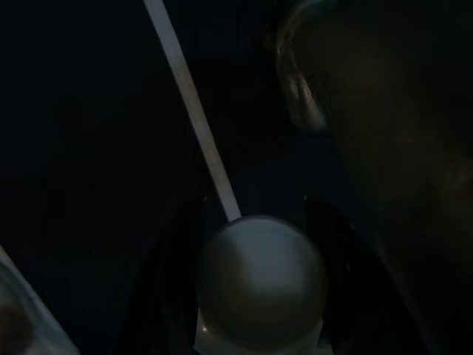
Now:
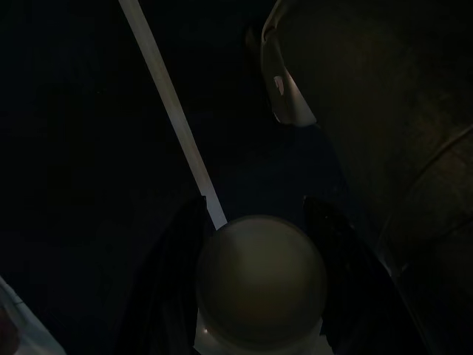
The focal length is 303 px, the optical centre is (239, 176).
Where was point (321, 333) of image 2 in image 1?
on the gripper
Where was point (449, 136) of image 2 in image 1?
moved
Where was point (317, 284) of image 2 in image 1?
on the gripper
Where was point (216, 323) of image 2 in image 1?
on the gripper
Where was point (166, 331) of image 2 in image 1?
on the gripper
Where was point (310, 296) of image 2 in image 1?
on the gripper
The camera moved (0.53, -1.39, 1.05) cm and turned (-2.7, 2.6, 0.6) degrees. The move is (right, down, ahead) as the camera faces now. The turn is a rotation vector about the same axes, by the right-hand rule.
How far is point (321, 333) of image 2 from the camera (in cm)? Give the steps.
Same point in image 1: it moves with the camera, so can't triangulate
Depth by eye ≈ 8.1 cm
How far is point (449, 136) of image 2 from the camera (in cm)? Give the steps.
Same point in image 1: it moved, so can't triangulate
Depth by eye ≈ 7.3 cm
